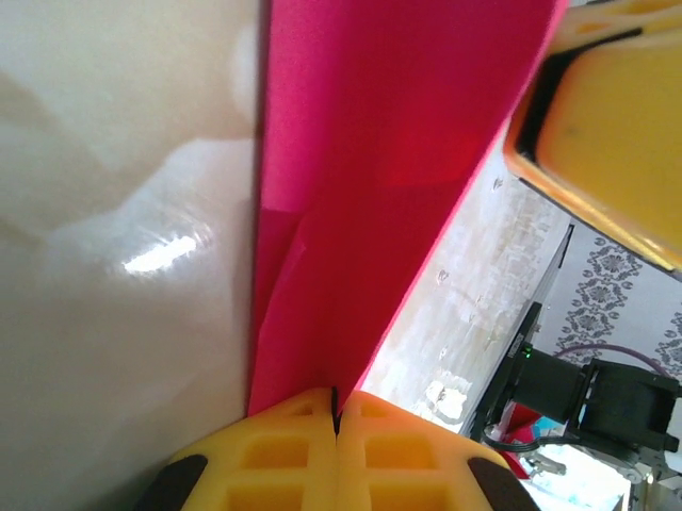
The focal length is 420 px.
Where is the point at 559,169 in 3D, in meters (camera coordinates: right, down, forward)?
(0.030, -0.012, 0.055)

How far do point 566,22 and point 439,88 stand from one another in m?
0.03

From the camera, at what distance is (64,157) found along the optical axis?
0.127 ft

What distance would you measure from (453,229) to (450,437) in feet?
0.29

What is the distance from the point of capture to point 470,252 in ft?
0.57

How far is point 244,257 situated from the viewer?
0.207ft

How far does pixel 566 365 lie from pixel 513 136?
0.44m

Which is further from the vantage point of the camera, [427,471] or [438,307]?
[438,307]

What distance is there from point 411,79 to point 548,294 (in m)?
0.67

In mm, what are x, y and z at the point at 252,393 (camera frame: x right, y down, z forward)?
(-15, 24, 75)

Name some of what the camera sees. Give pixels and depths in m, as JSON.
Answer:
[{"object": "paper", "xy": [373, 160], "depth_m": 0.064}]

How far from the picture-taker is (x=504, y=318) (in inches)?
13.03

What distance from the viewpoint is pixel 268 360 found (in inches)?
2.94

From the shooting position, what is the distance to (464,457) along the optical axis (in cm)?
6.3

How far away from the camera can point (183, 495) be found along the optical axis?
0.178ft

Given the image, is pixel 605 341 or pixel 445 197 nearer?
pixel 445 197

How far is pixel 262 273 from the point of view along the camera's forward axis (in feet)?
0.22

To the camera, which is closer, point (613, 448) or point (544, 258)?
point (613, 448)
